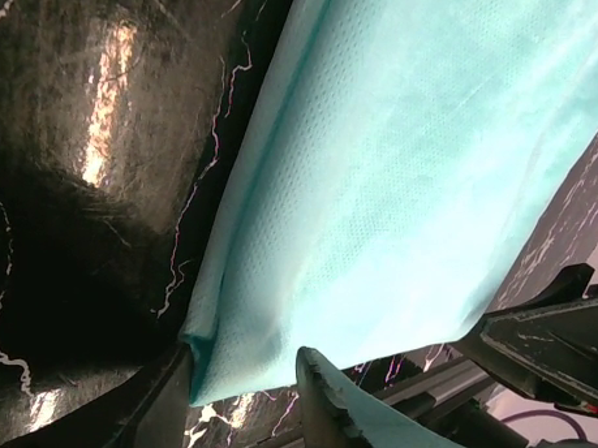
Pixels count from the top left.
Query: how far left or right do the fingers have to go to be in line with the teal cloth at pixel (430, 108)
Report lengths in centimeters. A rough figure will do.
Result: 6 cm to the right
Query: Teleop check — nudging the hand 15 cm forward, would it still be short of the teal cloth at pixel (430, 108)? (yes/no)
Result: No
